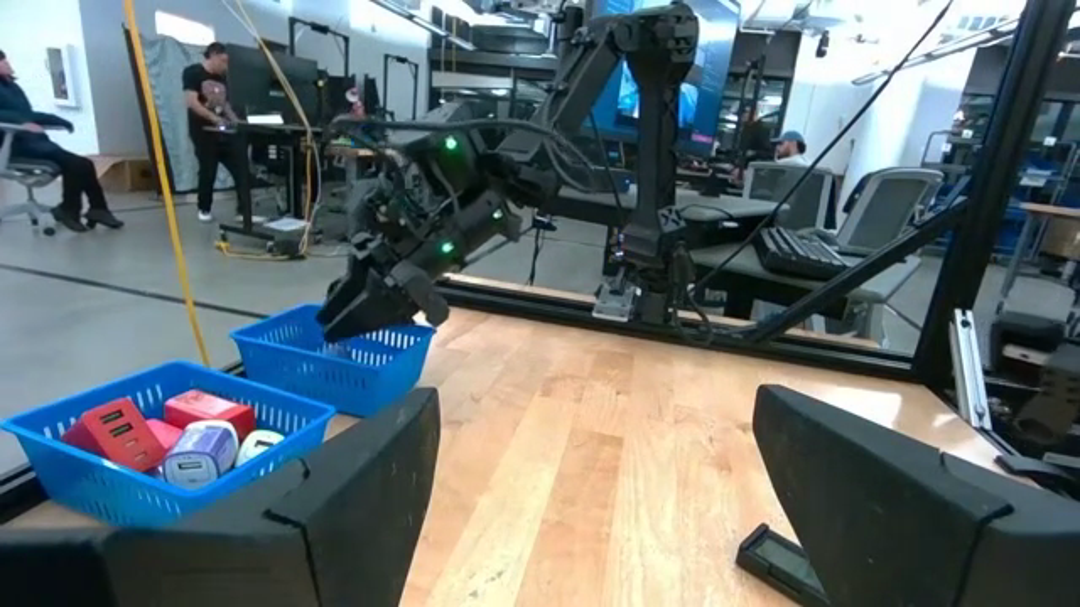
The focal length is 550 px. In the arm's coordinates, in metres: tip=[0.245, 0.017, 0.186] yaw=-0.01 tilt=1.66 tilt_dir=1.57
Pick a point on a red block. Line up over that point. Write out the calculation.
Red block: at (206, 410)
Where the gripper would land: below the picture
Offset right in the picture ~ -0.224 m
Offset up in the picture ~ 0.236 m
Picture right, in the arm's axes = (cos(yaw), sin(yaw)) = (cos(-0.01), sin(-0.01)) = (1.000, -0.010)
Picture up, in the arm's axes = (-sin(yaw), cos(yaw)) = (0.010, 1.000)
Move = offset right * picture right + offset up * picture up = -0.224 * (1.000, -0.010) + 0.236 * (0.010, 1.000) = (-0.222, 0.238) m
Goal = tip + move = (0.245, 0.017) + (-0.222, 0.238) = (0.023, 0.255) m
Length of the move = sqrt((-0.222)**2 + 0.238**2) = 0.325 m
Lined up to begin with (within 0.02 m)? 0.325 >= 0.02, so no
